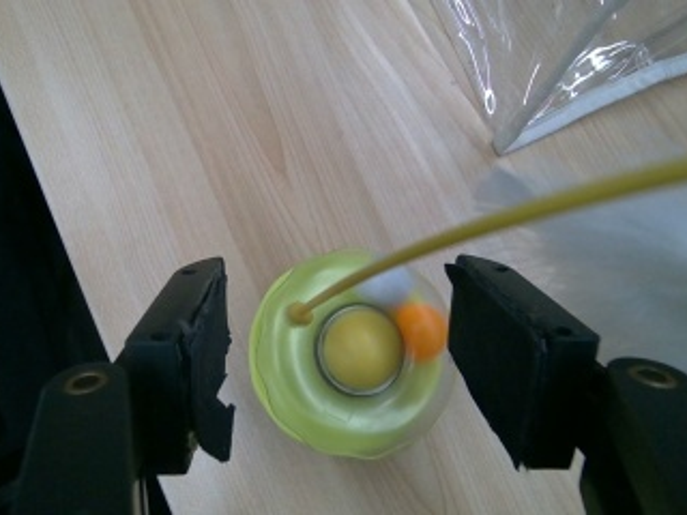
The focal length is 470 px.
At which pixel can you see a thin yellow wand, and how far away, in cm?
(537, 209), 26.7 cm

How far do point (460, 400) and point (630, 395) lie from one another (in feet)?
0.628

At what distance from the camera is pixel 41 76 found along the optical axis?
0.793ft

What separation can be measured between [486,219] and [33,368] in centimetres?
26.7

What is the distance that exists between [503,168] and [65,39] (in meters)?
0.256

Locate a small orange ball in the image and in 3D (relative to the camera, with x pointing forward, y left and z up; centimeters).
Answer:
(421, 327), at (19.1, -3.1, -2.8)

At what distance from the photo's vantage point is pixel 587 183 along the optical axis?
0.274m

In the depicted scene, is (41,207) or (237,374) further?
(41,207)

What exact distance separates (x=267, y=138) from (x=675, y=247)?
0.234m

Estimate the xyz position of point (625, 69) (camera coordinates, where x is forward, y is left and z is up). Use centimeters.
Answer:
(28.1, -16.1, 10.8)

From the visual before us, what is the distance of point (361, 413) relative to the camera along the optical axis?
0.601 ft

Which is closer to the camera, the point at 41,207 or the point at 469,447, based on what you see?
the point at 469,447

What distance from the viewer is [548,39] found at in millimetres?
286

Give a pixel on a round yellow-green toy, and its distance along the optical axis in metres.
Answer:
(353, 372), 0.183 metres

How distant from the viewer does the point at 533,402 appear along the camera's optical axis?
0.244 ft

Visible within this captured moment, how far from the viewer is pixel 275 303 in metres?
0.188

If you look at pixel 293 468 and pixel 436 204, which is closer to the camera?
pixel 293 468

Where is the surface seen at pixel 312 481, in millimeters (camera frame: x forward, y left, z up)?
(231, 16, -111)

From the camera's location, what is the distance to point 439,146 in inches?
10.51

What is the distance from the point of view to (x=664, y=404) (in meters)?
0.063
